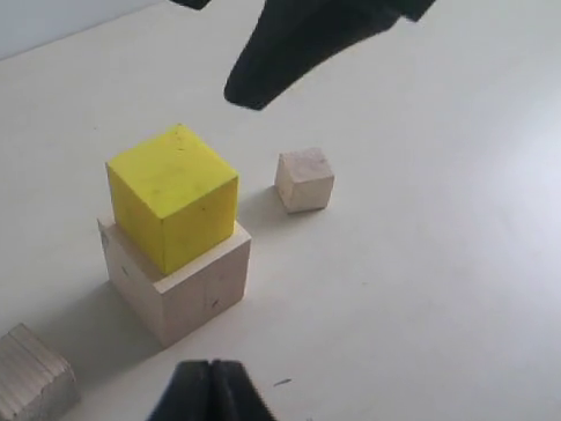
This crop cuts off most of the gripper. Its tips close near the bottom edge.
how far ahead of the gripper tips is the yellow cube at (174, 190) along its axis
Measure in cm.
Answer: 23.0 cm or so.
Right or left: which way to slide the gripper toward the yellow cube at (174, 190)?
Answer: Left, judging by the image.
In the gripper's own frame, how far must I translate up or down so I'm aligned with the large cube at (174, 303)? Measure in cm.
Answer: It's 9.7 cm down.
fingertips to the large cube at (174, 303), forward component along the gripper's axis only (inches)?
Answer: 9.8 in ahead.
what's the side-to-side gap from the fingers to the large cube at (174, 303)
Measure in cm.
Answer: I'd say 2.6 cm left.
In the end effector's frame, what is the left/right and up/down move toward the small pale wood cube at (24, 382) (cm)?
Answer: It's 11.8 cm left and 13.1 cm down.
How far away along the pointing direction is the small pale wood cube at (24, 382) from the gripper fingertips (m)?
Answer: Around 0.207 m to go.
